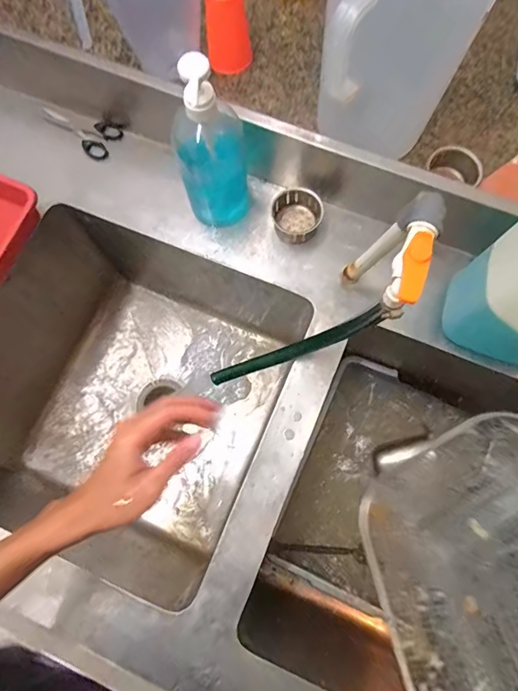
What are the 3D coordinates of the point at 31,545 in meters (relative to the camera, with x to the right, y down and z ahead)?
(-0.191, 0.168, 0.347)

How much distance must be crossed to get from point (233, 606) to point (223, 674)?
7.0cm

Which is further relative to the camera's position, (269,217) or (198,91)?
(269,217)

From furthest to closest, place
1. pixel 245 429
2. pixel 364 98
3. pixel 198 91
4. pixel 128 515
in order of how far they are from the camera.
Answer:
pixel 245 429, pixel 364 98, pixel 198 91, pixel 128 515

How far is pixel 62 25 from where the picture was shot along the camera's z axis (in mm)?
700

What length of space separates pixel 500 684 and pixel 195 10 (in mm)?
879

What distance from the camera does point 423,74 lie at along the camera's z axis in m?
0.521

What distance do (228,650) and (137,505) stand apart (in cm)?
27.8

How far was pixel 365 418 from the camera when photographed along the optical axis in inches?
30.38

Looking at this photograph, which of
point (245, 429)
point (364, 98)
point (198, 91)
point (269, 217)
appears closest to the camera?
point (198, 91)

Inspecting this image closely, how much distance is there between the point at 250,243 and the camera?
63.3cm

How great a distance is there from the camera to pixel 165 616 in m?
0.514

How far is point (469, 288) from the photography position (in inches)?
21.28

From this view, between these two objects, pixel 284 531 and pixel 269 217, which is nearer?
pixel 269 217

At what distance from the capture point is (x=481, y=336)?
54.8 centimetres

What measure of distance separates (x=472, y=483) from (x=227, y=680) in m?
0.368

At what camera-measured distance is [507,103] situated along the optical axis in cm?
65.6

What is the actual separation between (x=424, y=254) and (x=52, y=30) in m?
0.759

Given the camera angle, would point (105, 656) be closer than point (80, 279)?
Yes

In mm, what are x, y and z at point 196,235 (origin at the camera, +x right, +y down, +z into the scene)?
(-96, -170, 640)

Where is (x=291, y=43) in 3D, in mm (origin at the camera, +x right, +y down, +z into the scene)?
(55, -503, 689)

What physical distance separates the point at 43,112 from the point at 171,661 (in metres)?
0.826

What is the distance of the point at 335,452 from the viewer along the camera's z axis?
74.5 centimetres
